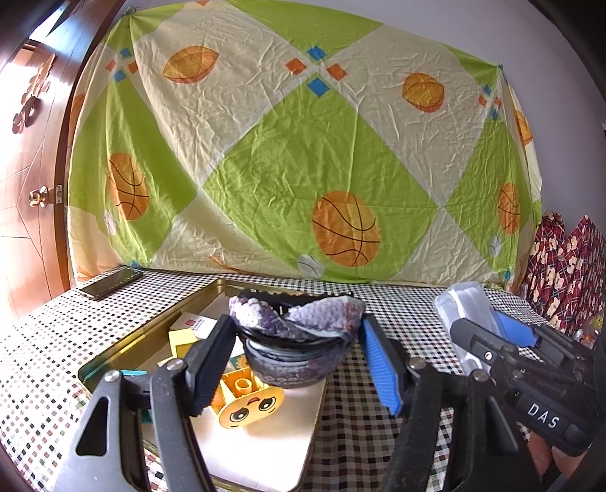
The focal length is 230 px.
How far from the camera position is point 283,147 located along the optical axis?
42.2 cm

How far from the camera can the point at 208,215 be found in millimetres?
475

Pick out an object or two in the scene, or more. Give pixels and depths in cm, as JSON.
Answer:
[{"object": "gold tray", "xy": [152, 333], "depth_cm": 21.9}, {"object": "dark bowl", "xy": [299, 361], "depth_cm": 9.5}, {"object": "yellow face block", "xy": [248, 401], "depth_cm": 14.9}]

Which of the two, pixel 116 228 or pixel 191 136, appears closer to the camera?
pixel 191 136

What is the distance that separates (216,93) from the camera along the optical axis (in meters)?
0.380

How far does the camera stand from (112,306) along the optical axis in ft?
1.004

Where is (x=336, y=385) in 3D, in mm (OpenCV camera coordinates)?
(45, 139, 224)

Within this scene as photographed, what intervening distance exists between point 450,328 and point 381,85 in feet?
1.723

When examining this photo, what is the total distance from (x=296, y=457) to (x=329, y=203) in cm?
43.1

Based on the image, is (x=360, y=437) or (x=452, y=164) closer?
(x=360, y=437)

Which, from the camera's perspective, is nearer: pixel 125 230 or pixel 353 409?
pixel 353 409

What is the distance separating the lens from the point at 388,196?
18.16 inches

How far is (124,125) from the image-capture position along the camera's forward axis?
0.372m

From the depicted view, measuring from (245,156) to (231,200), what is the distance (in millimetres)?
97

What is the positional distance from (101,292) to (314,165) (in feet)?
1.627

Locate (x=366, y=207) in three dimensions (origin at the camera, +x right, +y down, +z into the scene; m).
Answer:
(0.147, -0.108, 0.466)

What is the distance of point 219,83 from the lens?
1.224 ft

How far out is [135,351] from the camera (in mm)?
191
